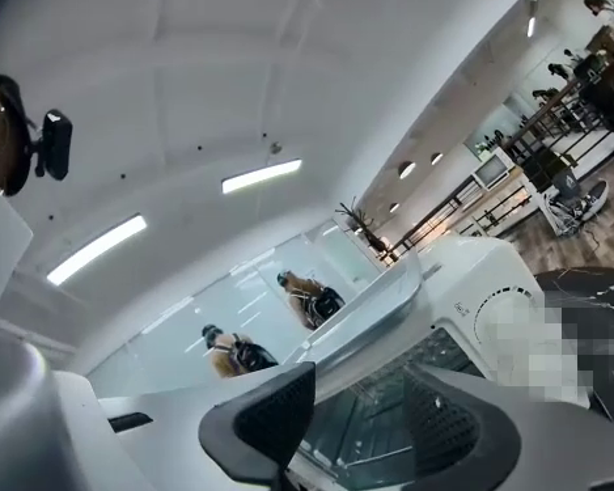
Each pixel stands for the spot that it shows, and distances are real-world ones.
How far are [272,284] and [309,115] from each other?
284.8cm

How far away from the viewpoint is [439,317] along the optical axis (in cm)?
11.6

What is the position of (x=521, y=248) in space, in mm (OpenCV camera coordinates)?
(2326, -58, 1402)

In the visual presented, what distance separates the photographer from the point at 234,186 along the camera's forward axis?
99.30 inches

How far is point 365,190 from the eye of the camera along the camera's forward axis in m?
3.576

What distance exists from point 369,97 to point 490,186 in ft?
7.597

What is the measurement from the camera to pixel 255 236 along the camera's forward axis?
11.829 ft

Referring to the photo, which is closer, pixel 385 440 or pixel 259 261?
pixel 385 440

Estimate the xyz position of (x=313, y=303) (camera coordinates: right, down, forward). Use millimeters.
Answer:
(47, 491, 1656)

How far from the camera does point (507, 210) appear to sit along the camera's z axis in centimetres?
200.9

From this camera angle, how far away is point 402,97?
2.372 metres

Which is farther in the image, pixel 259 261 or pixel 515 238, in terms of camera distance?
pixel 259 261

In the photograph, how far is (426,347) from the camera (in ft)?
1.092

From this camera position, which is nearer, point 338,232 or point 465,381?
point 465,381

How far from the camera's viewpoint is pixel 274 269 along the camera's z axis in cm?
333.1

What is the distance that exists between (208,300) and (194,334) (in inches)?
20.63

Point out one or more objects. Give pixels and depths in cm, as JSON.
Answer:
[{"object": "toaster oven", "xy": [502, 288], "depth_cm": 9.3}]

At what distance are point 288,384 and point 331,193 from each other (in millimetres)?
4386
